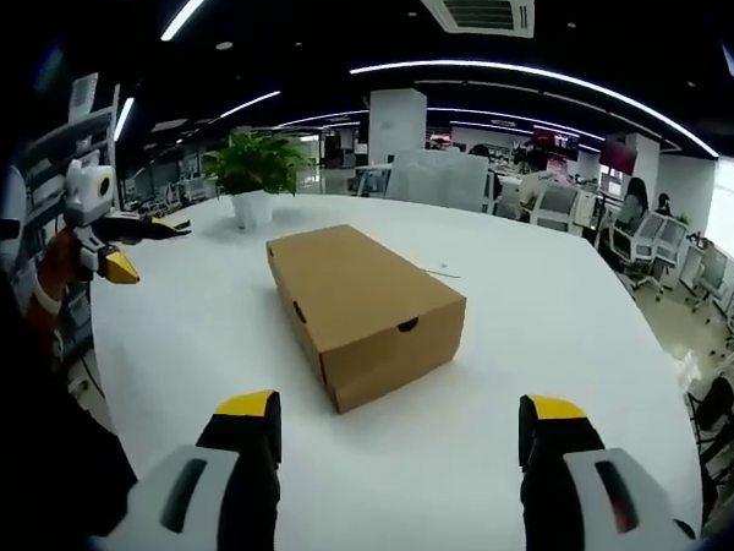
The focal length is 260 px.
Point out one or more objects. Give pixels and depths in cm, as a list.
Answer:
- shoe box [363, 309]: 23.6 cm
- potted plant [255, 172]: 71.0 cm

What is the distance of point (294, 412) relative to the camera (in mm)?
234

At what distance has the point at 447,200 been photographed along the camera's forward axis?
1028 mm

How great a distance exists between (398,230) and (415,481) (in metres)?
0.630

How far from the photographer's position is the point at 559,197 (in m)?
1.770

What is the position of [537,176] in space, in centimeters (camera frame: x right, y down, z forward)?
(157.7, -94.9, 189.4)

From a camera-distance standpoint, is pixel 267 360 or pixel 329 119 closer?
pixel 267 360

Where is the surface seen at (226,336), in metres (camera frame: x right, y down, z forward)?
(-0.212, 0.088, 0.336)

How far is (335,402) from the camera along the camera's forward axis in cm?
22.0

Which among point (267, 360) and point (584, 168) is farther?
point (584, 168)

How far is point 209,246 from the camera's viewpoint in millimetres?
672

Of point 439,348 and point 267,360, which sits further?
point 267,360

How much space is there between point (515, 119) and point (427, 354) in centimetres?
668.8

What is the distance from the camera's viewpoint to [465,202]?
991 mm

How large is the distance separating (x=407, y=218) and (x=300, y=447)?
747 millimetres

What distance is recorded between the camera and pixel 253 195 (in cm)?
75.2

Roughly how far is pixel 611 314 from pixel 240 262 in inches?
32.45

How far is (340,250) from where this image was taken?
36.8 centimetres
